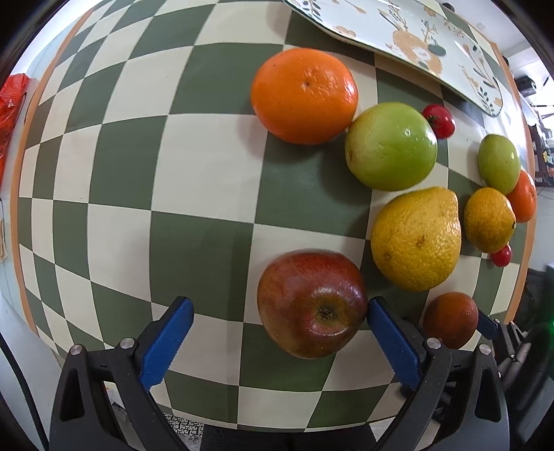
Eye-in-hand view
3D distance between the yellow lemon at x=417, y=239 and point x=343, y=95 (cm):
9.4
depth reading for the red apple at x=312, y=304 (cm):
11.3
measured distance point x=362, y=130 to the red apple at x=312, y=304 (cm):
10.5
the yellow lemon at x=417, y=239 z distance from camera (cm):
10.9
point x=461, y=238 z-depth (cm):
10.4
